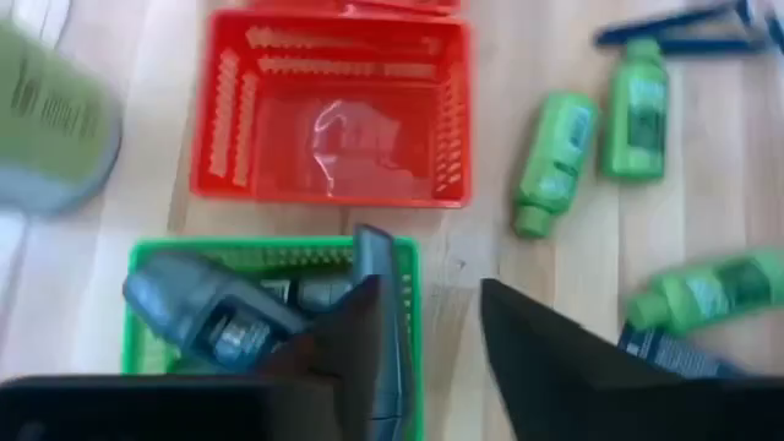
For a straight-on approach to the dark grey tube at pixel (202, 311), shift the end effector ten centimetres to the left and five centimetres down.
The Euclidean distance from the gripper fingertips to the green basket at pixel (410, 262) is ten centimetres.
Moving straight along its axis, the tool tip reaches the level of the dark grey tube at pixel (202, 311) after seven centimetres.
